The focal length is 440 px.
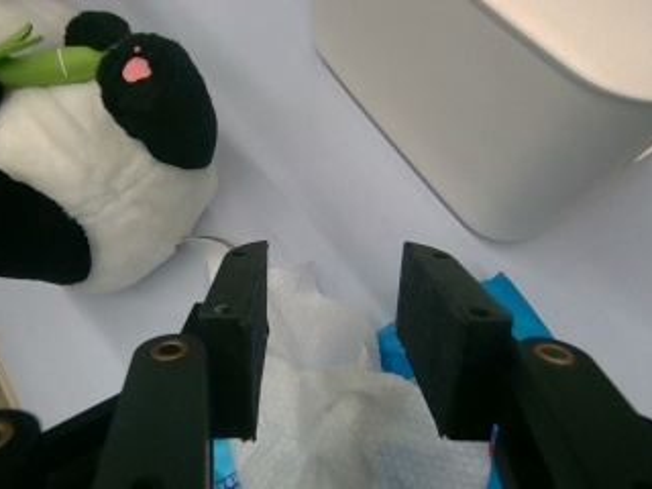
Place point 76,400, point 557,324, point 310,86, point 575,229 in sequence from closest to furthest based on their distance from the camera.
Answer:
point 76,400 < point 557,324 < point 575,229 < point 310,86

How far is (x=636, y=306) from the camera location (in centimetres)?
29.5

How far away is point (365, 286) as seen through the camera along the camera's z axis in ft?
0.963

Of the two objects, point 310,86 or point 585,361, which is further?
point 310,86

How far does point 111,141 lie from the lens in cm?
21.7

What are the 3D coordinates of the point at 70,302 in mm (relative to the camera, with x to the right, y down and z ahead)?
(-169, 38, 279)

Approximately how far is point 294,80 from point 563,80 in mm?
230

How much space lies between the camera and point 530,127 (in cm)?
21.4

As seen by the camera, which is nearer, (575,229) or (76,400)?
(76,400)

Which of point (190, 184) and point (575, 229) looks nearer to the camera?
point (190, 184)

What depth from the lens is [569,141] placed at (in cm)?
20.6

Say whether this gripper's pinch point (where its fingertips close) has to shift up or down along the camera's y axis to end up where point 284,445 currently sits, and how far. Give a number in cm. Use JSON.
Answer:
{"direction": "down", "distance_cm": 8.3}

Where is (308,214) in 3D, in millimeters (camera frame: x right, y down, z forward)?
(-13, -21, 314)

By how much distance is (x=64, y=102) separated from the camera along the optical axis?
215mm

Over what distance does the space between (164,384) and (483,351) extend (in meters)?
0.050

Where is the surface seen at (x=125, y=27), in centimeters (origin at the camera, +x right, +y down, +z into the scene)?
(-11.3, -12.2, 23.9)

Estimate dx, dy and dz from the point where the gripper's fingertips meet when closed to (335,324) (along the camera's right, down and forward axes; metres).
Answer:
(0.005, 0.042, 0.158)

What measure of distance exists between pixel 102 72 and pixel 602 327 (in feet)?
1.047

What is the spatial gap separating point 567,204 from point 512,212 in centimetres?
2.8

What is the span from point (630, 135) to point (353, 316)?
164mm

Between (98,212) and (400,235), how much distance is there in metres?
0.191

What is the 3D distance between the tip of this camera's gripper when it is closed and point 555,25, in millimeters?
150

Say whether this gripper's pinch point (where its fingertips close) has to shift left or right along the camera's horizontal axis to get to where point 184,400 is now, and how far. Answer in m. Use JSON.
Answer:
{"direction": "left", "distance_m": 0.018}

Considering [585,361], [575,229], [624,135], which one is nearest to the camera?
[585,361]

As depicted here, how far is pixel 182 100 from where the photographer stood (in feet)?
0.673

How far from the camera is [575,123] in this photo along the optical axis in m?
0.197

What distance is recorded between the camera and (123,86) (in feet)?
0.646
